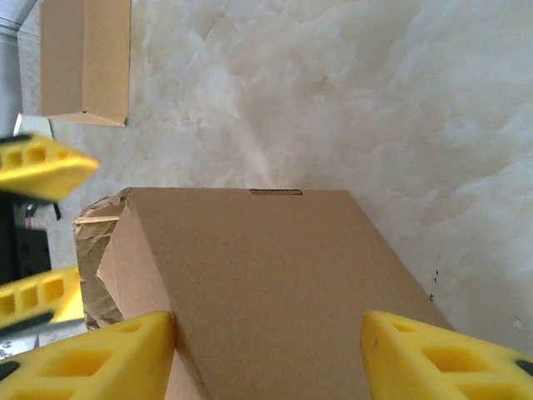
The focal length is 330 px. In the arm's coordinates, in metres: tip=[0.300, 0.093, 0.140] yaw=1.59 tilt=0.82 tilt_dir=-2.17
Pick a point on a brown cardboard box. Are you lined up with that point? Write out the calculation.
Brown cardboard box: pixel (84, 32)
Going straight down, the gripper lands at: (378, 277)
Offset right in the picture ≈ -0.324 m
Offset up in the picture ≈ 0.220 m
Picture right, in the arm's axes = (cos(yaw), sin(yaw)) = (cos(1.59), sin(1.59)) = (-0.019, 1.000)
Picture up, in the arm's axes = (-sin(yaw), cos(yaw)) = (-1.000, -0.019)
Move = offset right × picture right + offset up × picture up = -0.324 × (-0.019, 1.000) + 0.220 × (-1.000, -0.019) = (-0.214, -0.328) m
Goal = tip + move = (0.300, 0.093) + (-0.214, -0.328) = (0.086, -0.235) m
Length of the move = √((-0.214)² + (-0.328)²) = 0.392 m
Lined up (within 0.02 m)? 0.392 ≥ 0.02, so no
